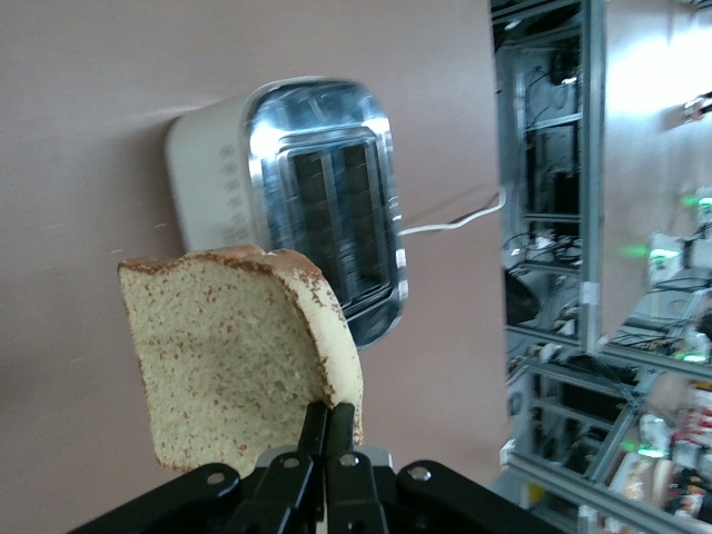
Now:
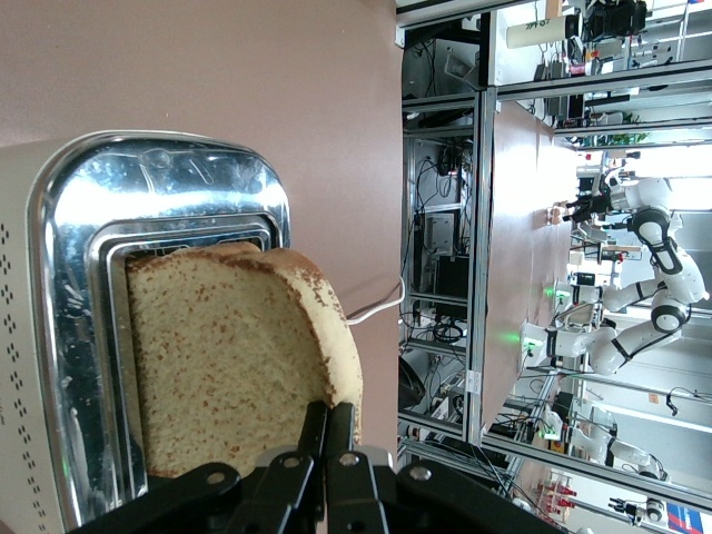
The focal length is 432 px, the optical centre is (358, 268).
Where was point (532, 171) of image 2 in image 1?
[661, 62]
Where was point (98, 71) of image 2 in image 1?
[244, 44]
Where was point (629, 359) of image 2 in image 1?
out of view
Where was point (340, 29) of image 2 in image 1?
out of view
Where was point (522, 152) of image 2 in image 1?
[646, 42]
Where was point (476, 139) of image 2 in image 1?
[584, 38]
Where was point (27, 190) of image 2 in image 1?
[238, 124]
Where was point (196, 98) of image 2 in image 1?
[309, 50]
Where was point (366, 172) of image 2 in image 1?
[457, 91]
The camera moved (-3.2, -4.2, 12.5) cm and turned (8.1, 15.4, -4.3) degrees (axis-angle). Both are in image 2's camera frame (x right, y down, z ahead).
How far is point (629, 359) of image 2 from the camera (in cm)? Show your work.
Same point in image 1: out of view, so can't triangulate
Depth: about 178.2 cm
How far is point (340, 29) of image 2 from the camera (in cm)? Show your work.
Same point in image 1: out of view, so can't triangulate
Depth: about 62.6 cm
